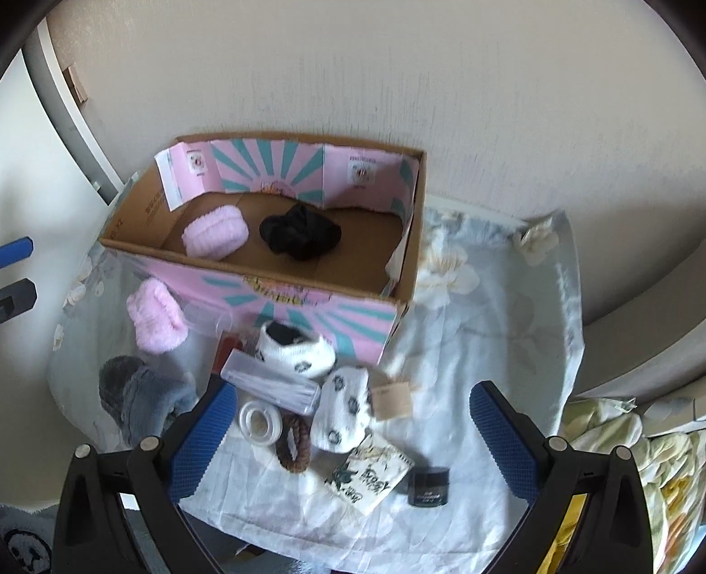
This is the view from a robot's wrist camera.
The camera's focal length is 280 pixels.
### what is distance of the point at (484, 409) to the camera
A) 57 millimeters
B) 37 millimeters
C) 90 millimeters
C

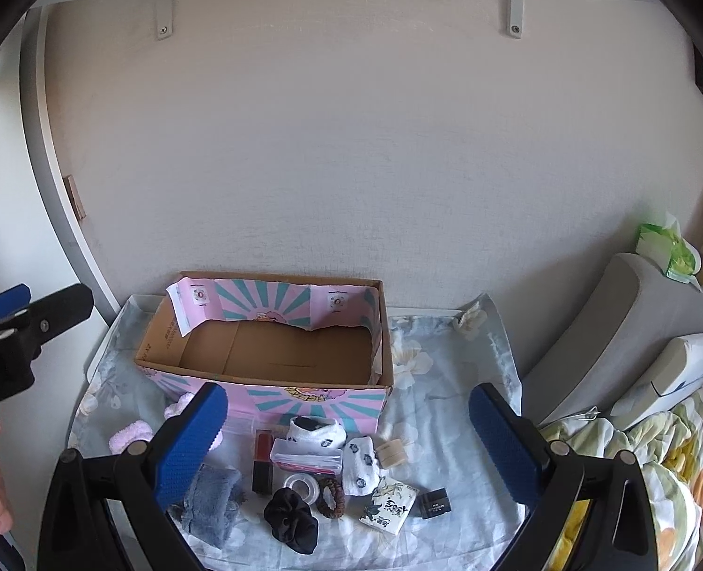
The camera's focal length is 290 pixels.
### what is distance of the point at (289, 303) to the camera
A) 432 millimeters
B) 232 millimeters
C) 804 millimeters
A

